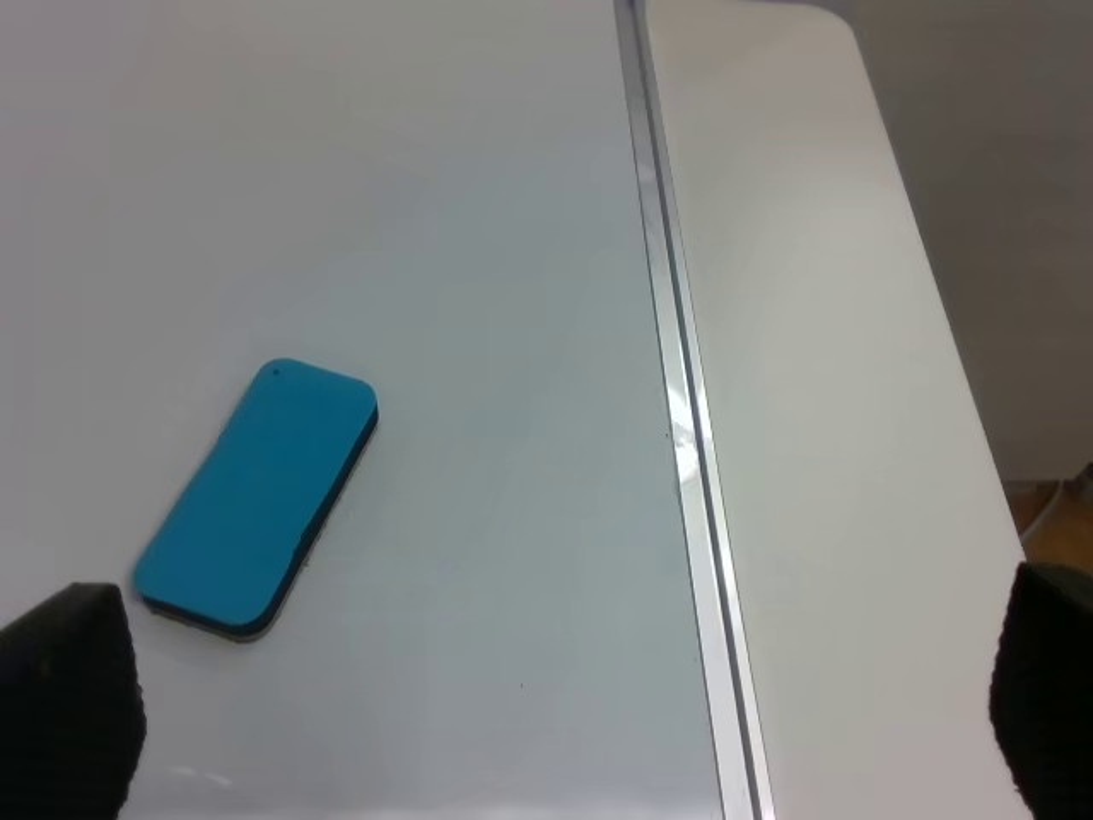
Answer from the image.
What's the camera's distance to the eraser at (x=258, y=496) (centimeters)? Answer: It's 37.7 cm away.
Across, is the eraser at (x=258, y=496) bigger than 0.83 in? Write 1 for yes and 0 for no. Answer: 1
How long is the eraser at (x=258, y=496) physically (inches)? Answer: That's around 4.4 in.
